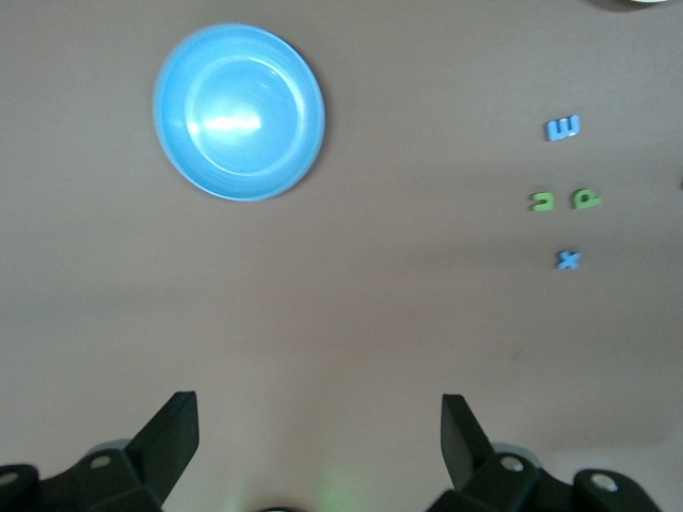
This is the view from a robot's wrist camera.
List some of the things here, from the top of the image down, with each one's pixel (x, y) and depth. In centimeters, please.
- blue plate: [238, 111]; 50.8 cm
- blue letter: [556, 130]; 51.6 cm
- green letter: [582, 198]; 54.3 cm
- green letter: [544, 201]; 54.3 cm

